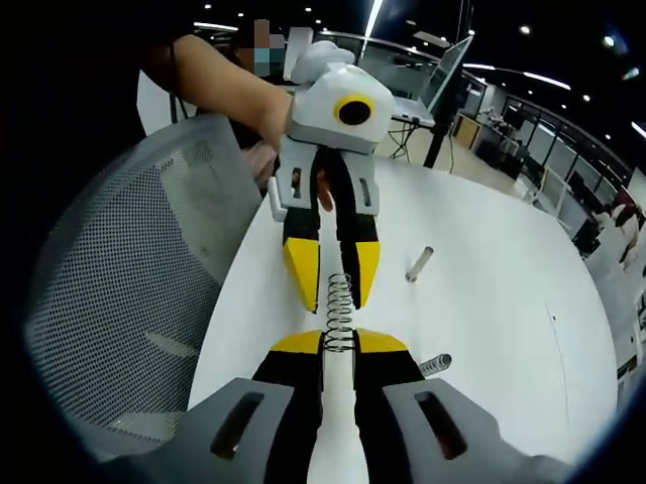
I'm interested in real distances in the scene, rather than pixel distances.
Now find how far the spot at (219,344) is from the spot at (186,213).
about 150 mm

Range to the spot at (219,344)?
about 175 mm

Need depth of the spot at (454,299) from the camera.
about 253 mm

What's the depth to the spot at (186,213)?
about 205 mm

